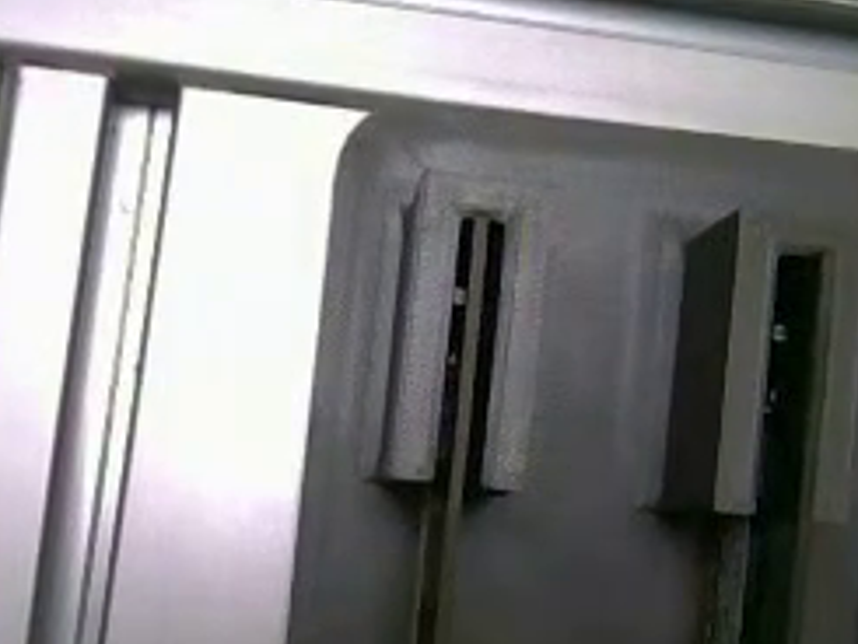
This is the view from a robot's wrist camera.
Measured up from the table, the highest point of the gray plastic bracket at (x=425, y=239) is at 3.0 centimetres.
